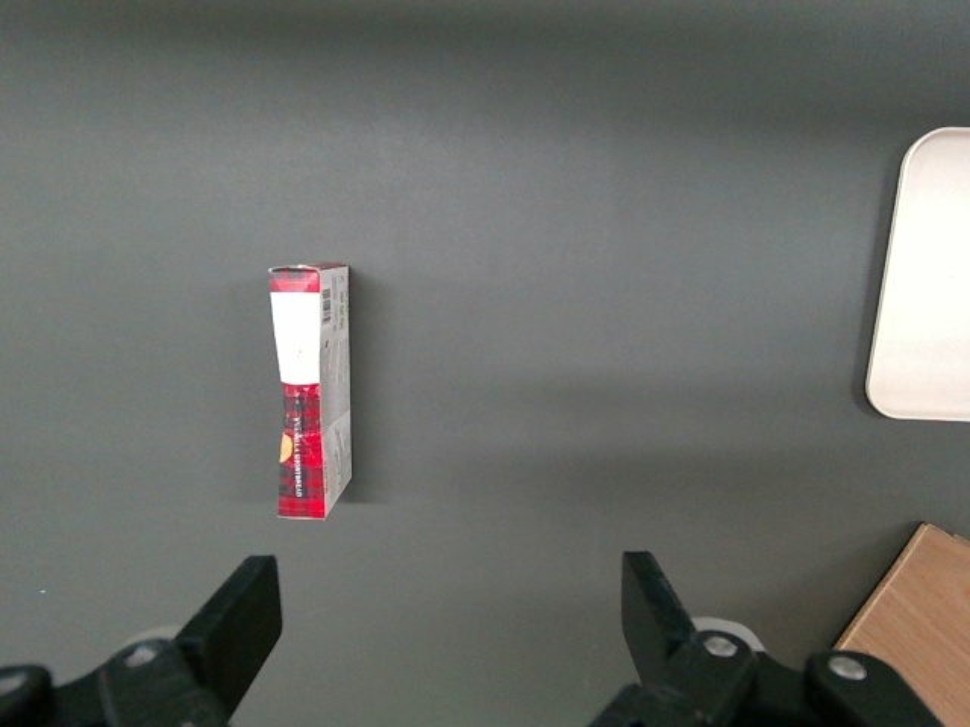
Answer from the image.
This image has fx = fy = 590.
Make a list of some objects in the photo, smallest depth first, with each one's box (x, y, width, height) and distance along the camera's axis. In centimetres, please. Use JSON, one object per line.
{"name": "red white box", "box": [270, 262, 82, 258], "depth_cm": 43.8}
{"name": "brown wooden block", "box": [835, 524, 135, 203], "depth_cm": 54.0}
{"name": "white tray", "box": [867, 127, 103, 294], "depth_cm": 55.0}

